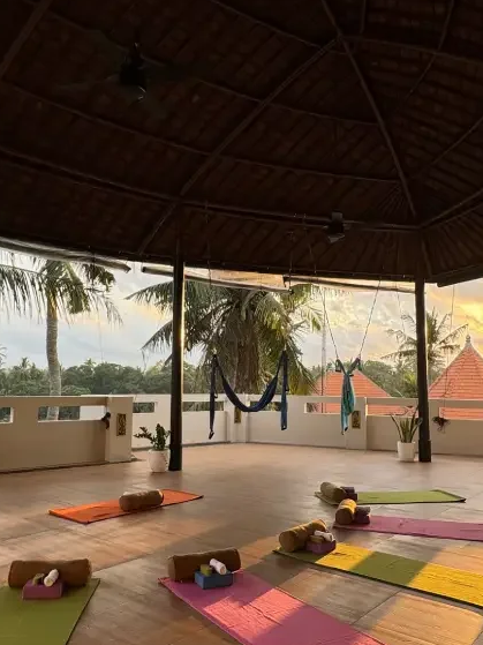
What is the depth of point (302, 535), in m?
4.734
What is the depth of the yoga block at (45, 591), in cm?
363.7
